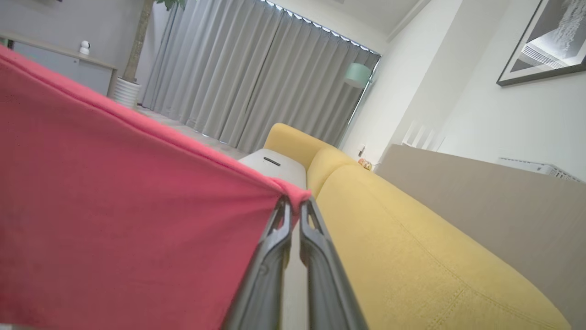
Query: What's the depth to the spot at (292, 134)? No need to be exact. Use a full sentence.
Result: From the lens, the spot at (292, 134) is about 268 centimeters away.
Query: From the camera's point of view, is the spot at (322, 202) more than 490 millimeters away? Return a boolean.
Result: True
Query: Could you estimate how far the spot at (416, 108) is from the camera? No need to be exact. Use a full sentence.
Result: Looking through the camera, the spot at (416, 108) is about 151 centimeters away.
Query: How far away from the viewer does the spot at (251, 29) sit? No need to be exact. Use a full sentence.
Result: The distance between the lens and the spot at (251, 29) is 337 centimeters.
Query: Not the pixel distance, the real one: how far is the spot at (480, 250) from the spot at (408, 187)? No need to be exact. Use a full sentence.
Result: The Euclidean distance from the spot at (480, 250) to the spot at (408, 187) measures 72 centimeters.
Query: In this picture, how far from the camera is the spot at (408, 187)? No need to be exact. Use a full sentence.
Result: The distance between the lens and the spot at (408, 187) is 108 centimeters.
